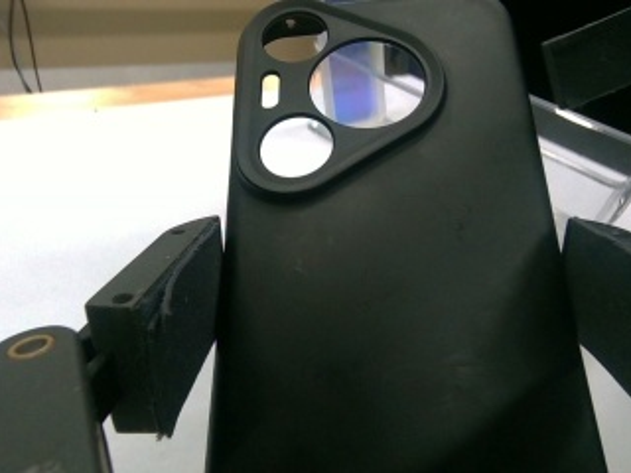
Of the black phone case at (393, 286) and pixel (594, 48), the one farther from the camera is pixel (594, 48).
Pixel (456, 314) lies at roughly 7.8 cm from the camera.
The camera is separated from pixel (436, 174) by 8.9 cm.
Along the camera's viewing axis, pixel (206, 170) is 30.9 cm out.
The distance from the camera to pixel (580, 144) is 29.2 cm.
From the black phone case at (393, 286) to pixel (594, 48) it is 11.7 cm.
